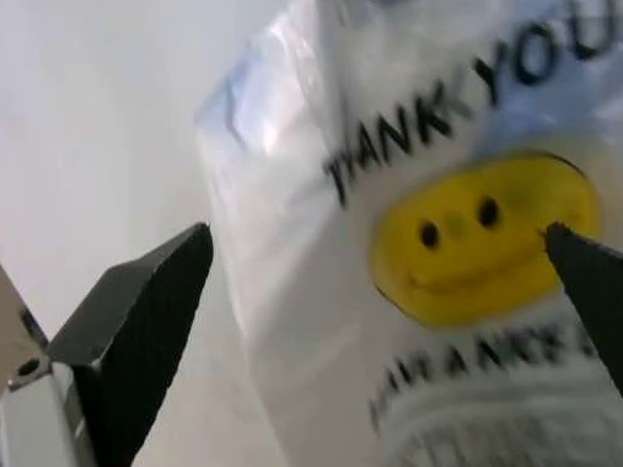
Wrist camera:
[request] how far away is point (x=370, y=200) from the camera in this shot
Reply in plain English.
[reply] 277 mm from the camera.
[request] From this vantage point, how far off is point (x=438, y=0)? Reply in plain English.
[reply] The camera is 217 mm from point (x=438, y=0).
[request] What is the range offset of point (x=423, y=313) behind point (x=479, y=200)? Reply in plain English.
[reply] Approximately 49 mm.
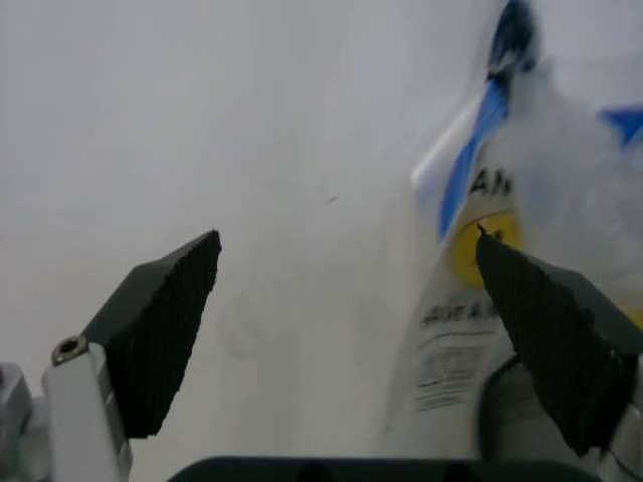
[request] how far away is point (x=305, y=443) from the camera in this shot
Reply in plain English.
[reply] 514 mm from the camera.
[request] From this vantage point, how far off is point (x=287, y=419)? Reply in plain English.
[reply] The camera is 499 mm from point (x=287, y=419).
